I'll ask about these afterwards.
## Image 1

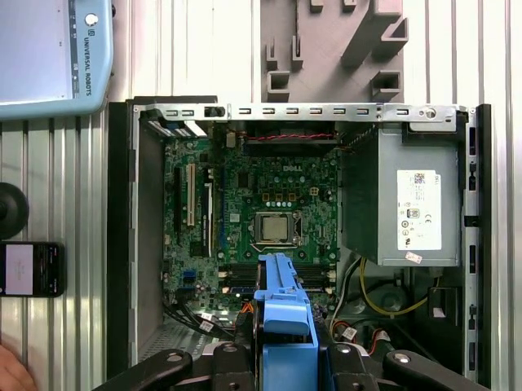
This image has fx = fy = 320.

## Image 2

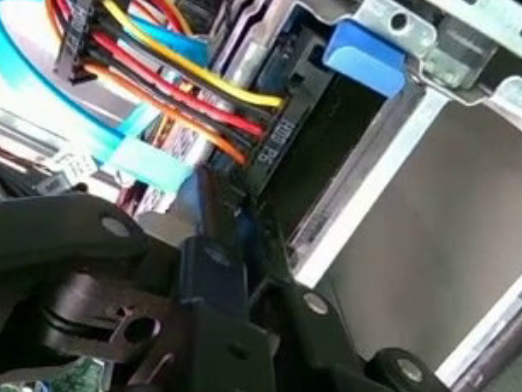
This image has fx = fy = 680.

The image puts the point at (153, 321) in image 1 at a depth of 16.2in.
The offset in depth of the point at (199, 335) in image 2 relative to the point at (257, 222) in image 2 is -2.2in.
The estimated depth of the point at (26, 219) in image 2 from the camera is 3.8in.
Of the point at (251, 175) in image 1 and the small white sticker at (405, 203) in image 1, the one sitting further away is the point at (251, 175) in image 1.
